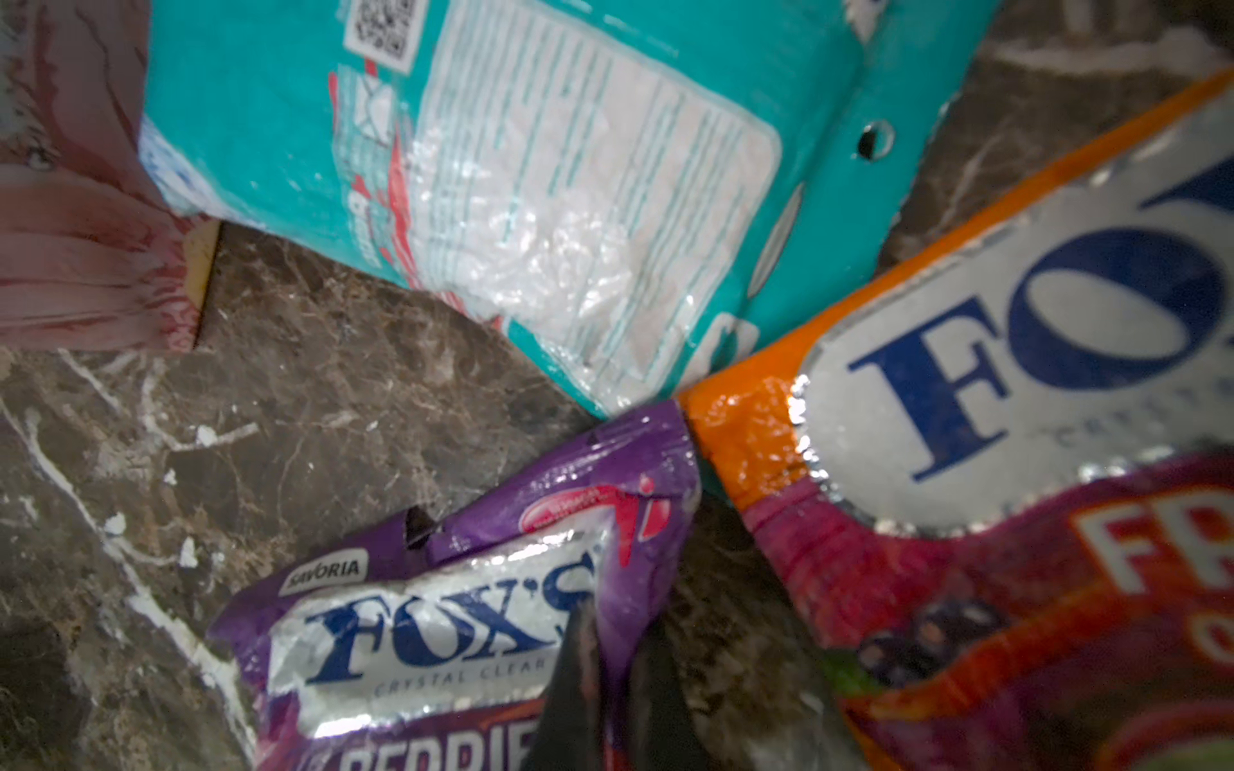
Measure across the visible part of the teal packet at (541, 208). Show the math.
True size ≈ 15.5 cm
Edges: (176, 208), (898, 208)
Apparent size = 898 - 176 = 722 px
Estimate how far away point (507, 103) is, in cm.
6.9
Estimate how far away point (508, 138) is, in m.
0.071
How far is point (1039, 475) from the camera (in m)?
0.058
